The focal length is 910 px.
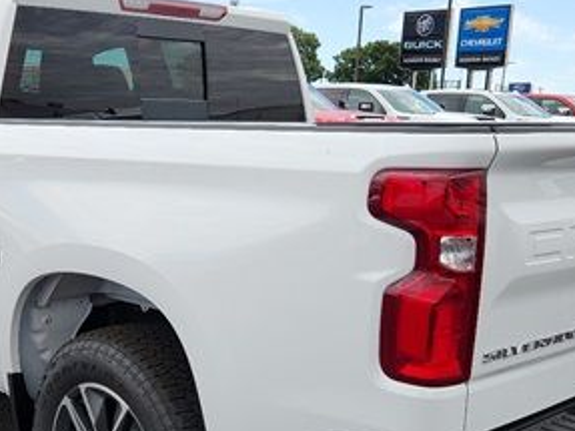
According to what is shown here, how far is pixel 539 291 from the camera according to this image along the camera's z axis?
2082mm

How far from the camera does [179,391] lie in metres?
2.38

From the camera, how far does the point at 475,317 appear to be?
1.92 meters

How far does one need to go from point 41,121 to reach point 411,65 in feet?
144

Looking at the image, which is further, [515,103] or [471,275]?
[515,103]

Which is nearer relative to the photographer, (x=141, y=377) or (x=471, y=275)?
(x=471, y=275)

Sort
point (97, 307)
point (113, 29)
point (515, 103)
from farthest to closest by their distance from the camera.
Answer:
1. point (515, 103)
2. point (113, 29)
3. point (97, 307)

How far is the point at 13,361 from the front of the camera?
294 centimetres

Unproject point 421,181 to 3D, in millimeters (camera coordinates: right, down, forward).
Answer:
(272, -67, 1895)

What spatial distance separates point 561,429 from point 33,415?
5.92ft

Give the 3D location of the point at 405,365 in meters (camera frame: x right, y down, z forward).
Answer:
(0.25, 0.32, 1.91)

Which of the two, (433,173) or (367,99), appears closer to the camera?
(433,173)

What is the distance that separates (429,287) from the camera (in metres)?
1.89

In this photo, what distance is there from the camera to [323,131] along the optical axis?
81.0 inches

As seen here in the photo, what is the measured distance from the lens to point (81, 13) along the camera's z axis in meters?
3.44

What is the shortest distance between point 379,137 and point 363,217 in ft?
0.58

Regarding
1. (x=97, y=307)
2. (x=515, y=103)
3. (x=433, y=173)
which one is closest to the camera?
(x=433, y=173)

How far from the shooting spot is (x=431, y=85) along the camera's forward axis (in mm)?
60552

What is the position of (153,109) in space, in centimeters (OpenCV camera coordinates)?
(-53, -42, 361)

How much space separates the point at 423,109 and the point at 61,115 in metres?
14.5

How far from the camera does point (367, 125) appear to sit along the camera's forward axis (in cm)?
212

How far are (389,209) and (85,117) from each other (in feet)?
5.87

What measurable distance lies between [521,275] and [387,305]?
12.7 inches
